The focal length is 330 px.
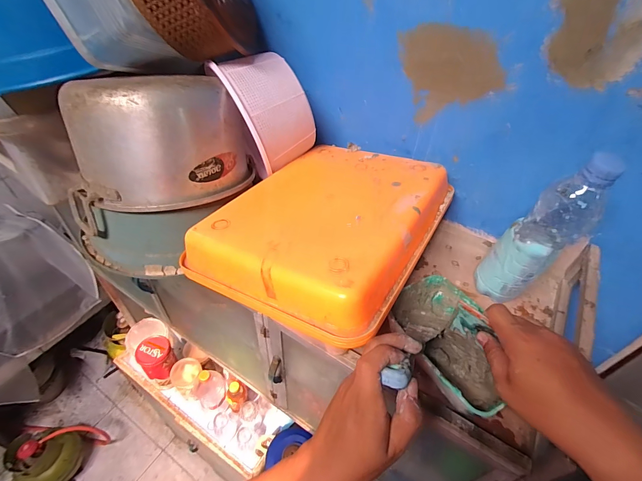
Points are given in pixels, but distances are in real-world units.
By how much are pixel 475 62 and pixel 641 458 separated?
0.43 m

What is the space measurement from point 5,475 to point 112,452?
487 mm

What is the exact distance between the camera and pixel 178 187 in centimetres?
44.0

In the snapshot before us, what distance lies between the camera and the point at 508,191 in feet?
1.63

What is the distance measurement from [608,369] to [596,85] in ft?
1.66

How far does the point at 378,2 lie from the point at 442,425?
0.54 meters

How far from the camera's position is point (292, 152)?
53.4 cm

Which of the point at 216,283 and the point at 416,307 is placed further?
the point at 416,307

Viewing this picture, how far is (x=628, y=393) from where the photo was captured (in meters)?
0.61

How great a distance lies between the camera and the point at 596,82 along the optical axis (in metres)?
0.37

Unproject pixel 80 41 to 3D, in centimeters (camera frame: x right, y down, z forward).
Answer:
(-28.5, -23.6, 39.1)

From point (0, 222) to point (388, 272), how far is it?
1.78m

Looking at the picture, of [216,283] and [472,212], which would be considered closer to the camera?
[216,283]

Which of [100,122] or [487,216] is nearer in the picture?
[100,122]

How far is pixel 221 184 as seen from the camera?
47.3 centimetres

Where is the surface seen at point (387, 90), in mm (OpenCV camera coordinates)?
(103, -232, 512)

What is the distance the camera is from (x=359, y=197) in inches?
17.53

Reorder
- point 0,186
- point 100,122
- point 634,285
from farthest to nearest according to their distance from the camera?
point 0,186 → point 634,285 → point 100,122

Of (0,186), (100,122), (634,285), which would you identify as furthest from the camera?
(0,186)

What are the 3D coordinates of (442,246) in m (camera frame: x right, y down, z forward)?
(0.210, 0.010, 0.571)

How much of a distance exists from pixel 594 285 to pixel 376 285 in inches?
11.60

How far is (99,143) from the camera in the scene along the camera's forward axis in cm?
41.5

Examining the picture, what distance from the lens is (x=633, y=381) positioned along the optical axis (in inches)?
23.16
